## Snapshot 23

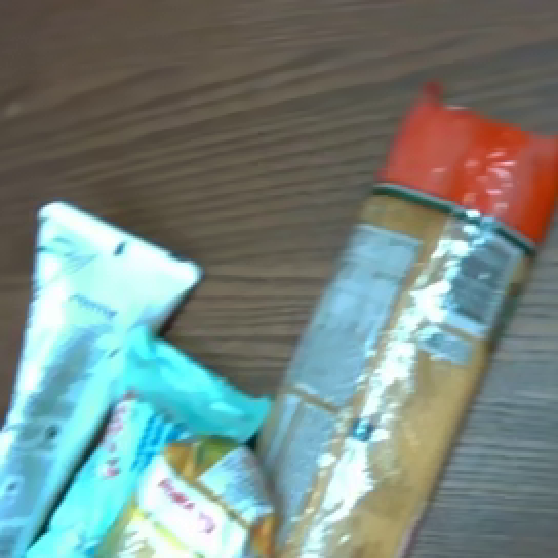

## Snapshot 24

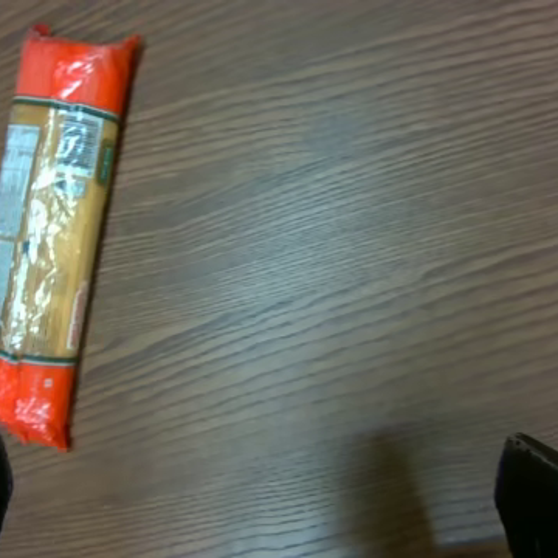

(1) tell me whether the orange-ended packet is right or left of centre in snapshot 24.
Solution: Left.
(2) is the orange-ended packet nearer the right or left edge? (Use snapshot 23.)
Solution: Right.
